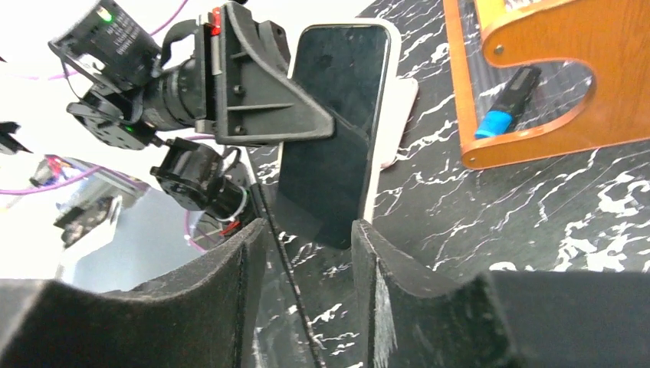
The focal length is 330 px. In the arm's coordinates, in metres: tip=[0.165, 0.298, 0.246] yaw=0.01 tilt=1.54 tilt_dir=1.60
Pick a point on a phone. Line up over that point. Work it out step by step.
Phone: pixel (328, 168)
Going straight down, the gripper lands at: (440, 337)
Error right in the image ~ -0.009 m
Error up in the image ~ 0.068 m
Image right, in the arm's axes = (cos(yaw), sin(yaw)) = (cos(0.01), sin(0.01)) = (1.000, 0.010)
Image up, in the arm's axes = (-sin(yaw), cos(yaw)) = (-0.010, 1.000)
Move = error right * image right + error up * image up = -0.009 * (1.000, 0.010) + 0.068 * (-0.010, 1.000) = (-0.010, 0.068) m
Target = tip + move = (0.165, 0.298) + (-0.010, 0.068) = (0.155, 0.366) m
Distance to move = sqrt((-0.010)**2 + 0.068**2) = 0.069 m
Already lined up (within 0.02 m)? 0.069 >= 0.02, so no
